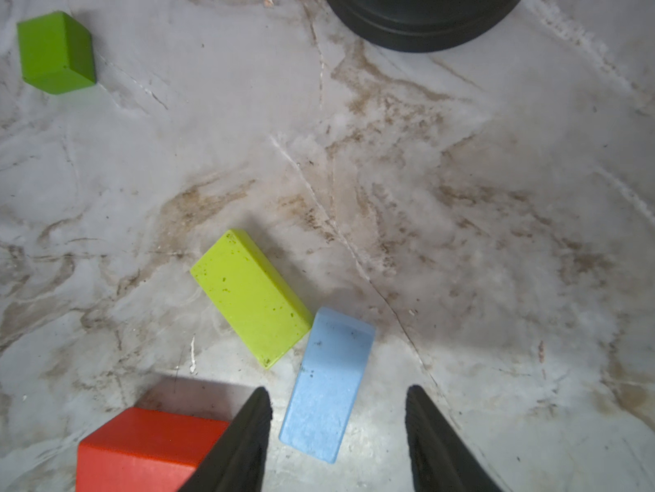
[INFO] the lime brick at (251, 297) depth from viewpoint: 5 inches
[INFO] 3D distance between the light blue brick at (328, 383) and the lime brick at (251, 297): 2 inches
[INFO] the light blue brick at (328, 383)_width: 1 inch
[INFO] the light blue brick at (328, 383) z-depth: 5 inches
